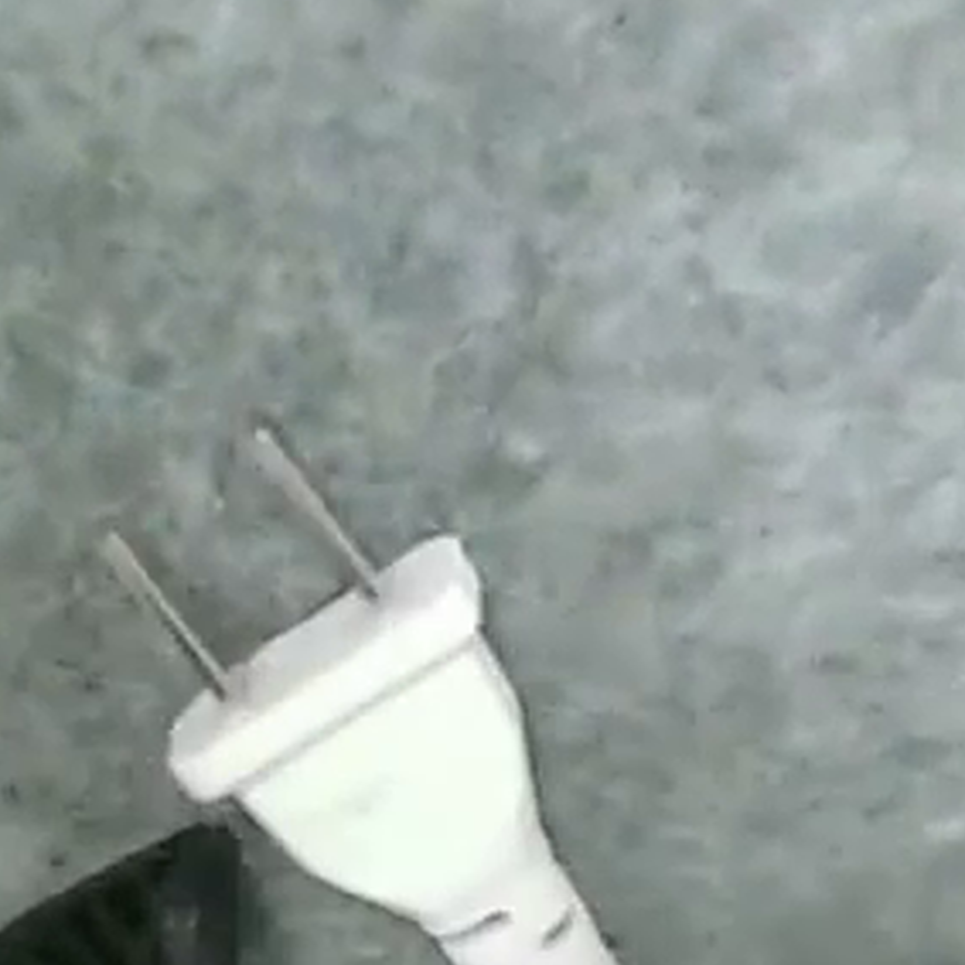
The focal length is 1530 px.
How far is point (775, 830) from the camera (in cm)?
11.5
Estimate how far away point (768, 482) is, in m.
0.108
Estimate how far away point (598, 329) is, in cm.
10.6
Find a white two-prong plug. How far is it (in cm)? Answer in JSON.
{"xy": [363, 734], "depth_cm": 11.1}
